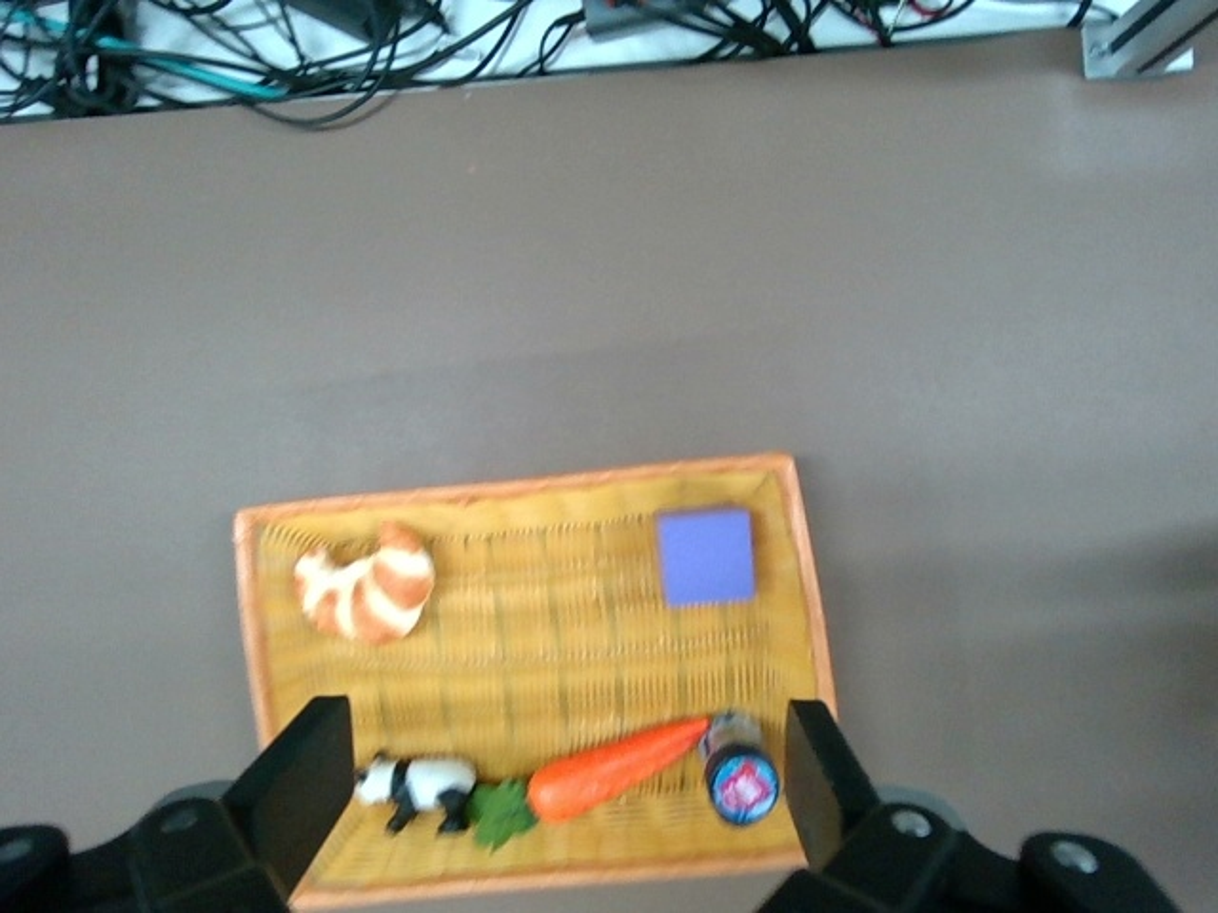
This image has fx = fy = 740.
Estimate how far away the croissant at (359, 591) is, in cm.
54.0
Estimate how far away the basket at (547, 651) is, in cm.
51.3
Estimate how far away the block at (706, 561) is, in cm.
50.9
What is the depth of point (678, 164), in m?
0.574
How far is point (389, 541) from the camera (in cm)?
53.3
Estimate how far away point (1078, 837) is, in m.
0.098
